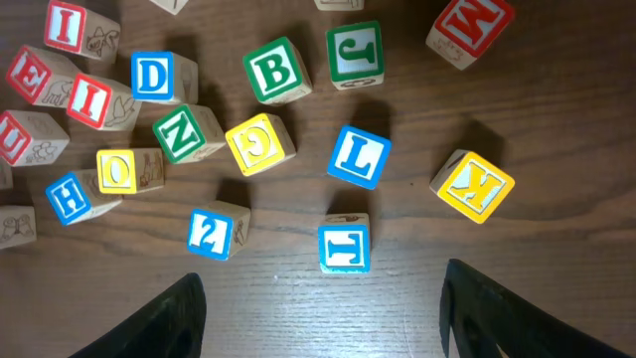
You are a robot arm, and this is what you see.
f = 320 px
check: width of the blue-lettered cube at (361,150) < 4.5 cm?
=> Yep
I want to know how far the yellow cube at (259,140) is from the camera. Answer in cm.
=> 19.5 cm
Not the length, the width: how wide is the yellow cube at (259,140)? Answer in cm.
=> 3.7 cm
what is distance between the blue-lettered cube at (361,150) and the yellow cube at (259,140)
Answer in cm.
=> 6.1 cm
